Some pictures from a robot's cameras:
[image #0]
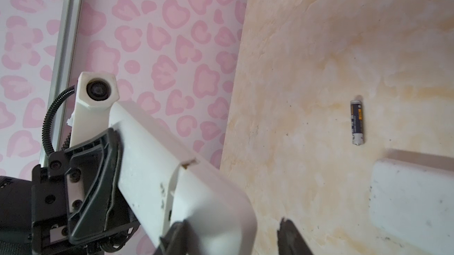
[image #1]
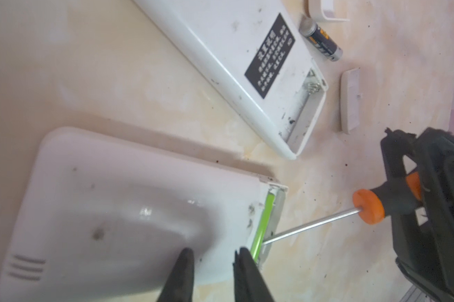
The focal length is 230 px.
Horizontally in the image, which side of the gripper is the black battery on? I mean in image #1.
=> right
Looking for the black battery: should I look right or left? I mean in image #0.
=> right
